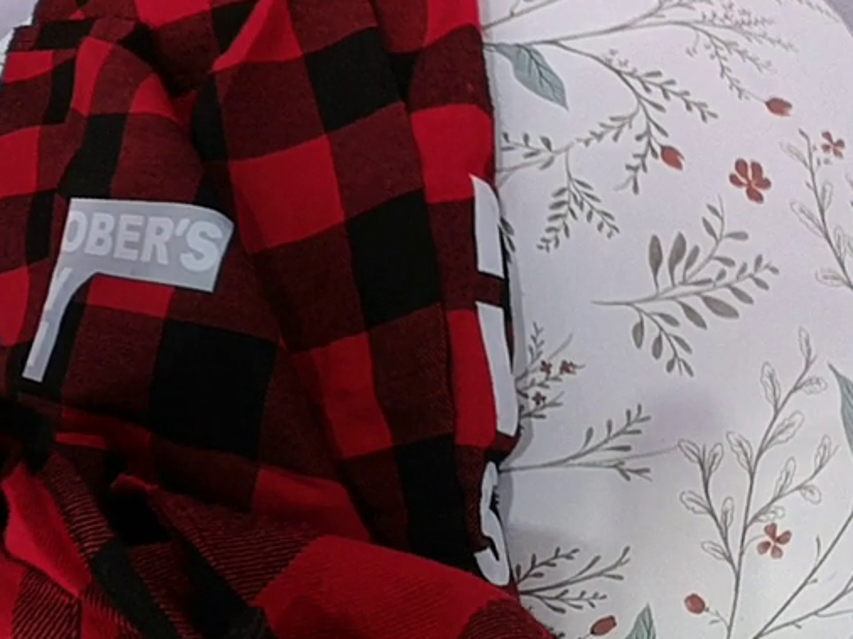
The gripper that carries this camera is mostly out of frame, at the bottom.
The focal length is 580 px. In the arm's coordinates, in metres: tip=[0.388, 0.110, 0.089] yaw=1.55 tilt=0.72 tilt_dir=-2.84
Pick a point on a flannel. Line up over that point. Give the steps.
Flannel: pixel (235, 346)
Spot straight below the gripper: (375, 625)
Offset right in the image ≈ -0.053 m
Offset up in the image ≈ 0.065 m
Image right, in the arm's axes = (cos(yaw), sin(yaw)) = (cos(1.55), sin(1.55)) = (0.021, 1.000)
Image up, in the arm's axes = (-sin(yaw), cos(yaw)) = (-1.000, 0.021)
Move = offset right × image right + offset up × image up = -0.053 × (0.021, 1.000) + 0.065 × (-1.000, 0.021) = (-0.066, -0.052) m
New position = tip + move = (0.388, 0.110) + (-0.066, -0.052) = (0.322, 0.058) m
Length of the move = √((-0.066)² + (-0.052)²) = 0.084 m
Lined up before moving (within 0.02 m)? 0.084 ≥ 0.02, so no
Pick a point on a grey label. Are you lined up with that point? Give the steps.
Grey label: pixel (152, 243)
Spot straight below the gripper: (375, 625)
Offset right in the image ≈ -0.085 m
Offset up in the image ≈ 0.102 m
Image right, in the arm's axes = (cos(yaw), sin(yaw)) = (cos(1.55), sin(1.55)) = (0.021, 1.000)
Image up, in the arm's axes = (-sin(yaw), cos(yaw)) = (-1.000, 0.021)
Move = offset right × image right + offset up × image up = -0.085 × (0.021, 1.000) + 0.102 × (-1.000, 0.021) = (-0.104, -0.083) m
New position = tip + move = (0.388, 0.110) + (-0.104, -0.083) = (0.284, 0.027) m
Length of the move = √((-0.104)² + (-0.083)²) = 0.133 m
Lined up (within 0.02 m)? 0.133 ≥ 0.02, so no
